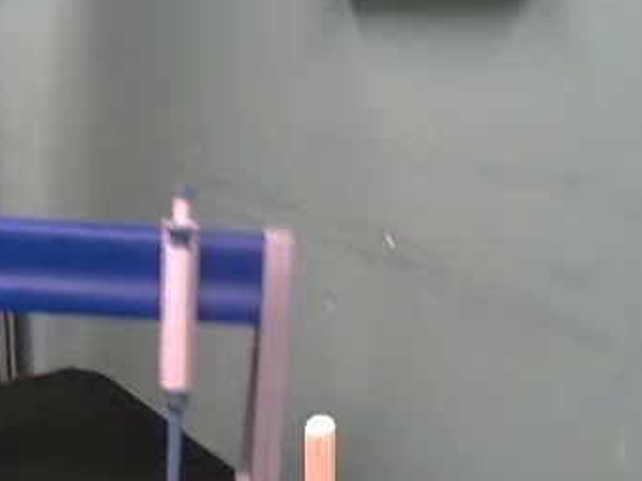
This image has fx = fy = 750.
Query: How far from the camera would you say the spot at (591, 447) is?
1: 162.1 cm
2: 75.7 cm
3: 346.8 cm
4: 35.4 cm
Result: 2: 75.7 cm
Query: What depth would a depth sensor at the camera report for the spot at (478, 160)?
1: 82.2 cm
2: 170.0 cm
Result: 1: 82.2 cm
Query: Note to self: check how much farther the spot at (10, 190) is from the camera than the spot at (360, 40).
1: 220.6 cm
2: 80.0 cm
3: 132.8 cm
Result: 2: 80.0 cm
Query: camera to the spot at (565, 256) distance pls
1: 114.2 cm
2: 257.4 cm
3: 76.1 cm
4: 171.4 cm
Result: 3: 76.1 cm
